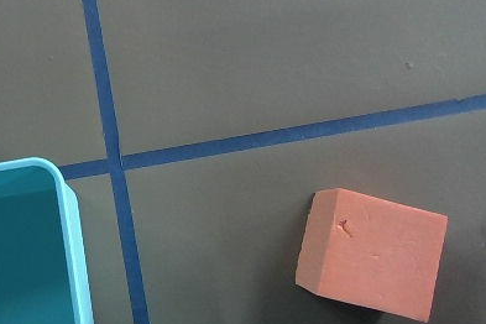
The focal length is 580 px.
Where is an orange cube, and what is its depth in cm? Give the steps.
Position in the image: (372, 250)
Endpoints: (359, 304), (385, 201)
Apparent span = sqrt((385 - 359)**2 + (304 - 201)**2) = 106 px
Physical span ~ 5.9 cm
Distance from the camera = focal length * physical span / apparent span = 580 * 5.9 / 106 = 32.3 cm
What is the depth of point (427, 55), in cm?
39.4
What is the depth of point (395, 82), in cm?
39.2
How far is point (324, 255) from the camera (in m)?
0.320
